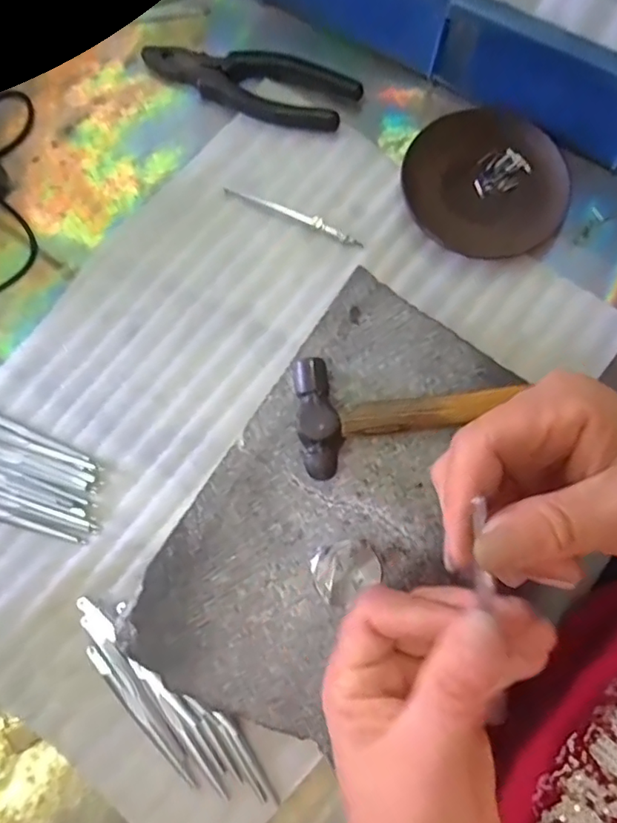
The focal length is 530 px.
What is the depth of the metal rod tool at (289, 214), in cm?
37.7
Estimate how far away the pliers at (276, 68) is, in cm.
39.2
